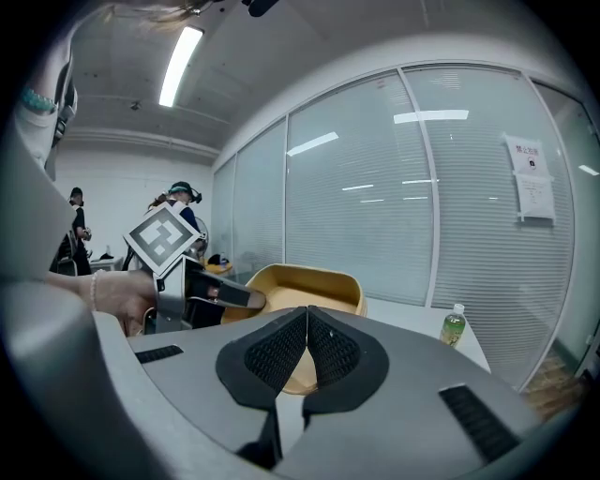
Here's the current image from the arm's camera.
1. Estimate how far from the lens the spot at [284, 208] is. Report lengths in metres. Return JSON.
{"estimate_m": 1.2}
2. Range to the spot at [216, 139]? Report lengths in metres. Return JSON.
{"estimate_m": 2.4}
3. I need the actual distance from the spot at [211, 170] to the spot at [216, 139], not the on-screen one. Report lengths in metres. Return JSON.
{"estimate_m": 0.7}
4. Please compute the straight-line distance between the spot at [229, 132] and the spot at [318, 186]. Report lengths in metres. Return JSON.
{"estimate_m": 2.4}
